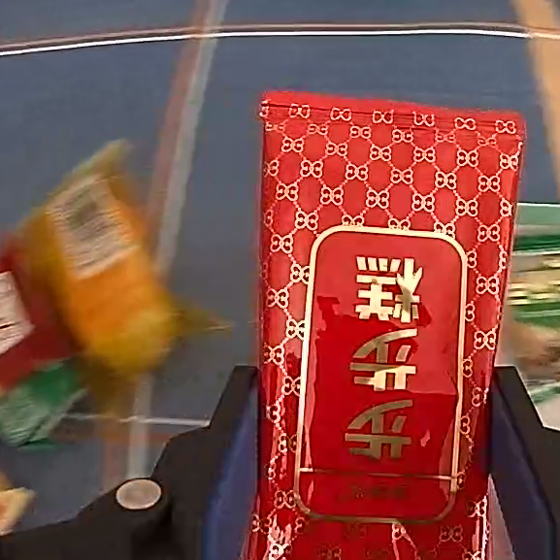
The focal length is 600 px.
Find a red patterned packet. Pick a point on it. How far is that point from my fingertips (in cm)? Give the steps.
Where the fingertips would meet: pixel (367, 385), depth: about 13.1 cm
Red patterned packet: pixel (384, 235), depth: about 12.1 cm
Ahead = object depth - fingertip depth = 12.1 - 13.1 = -1.0 cm
Right of the fingertips: about 0.3 cm
Down from the fingertips: about -3.4 cm
Distance = sqrt(ahead^2 + right^2 + down^2) = sqrt((-1.0)^2 + 0.3^2 + (-3.4)^2) = 3.6 cm
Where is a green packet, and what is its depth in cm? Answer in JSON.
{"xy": [34, 406], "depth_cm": 19.5}
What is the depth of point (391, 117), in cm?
12.6
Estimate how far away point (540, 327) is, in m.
0.23
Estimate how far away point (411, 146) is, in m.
0.12
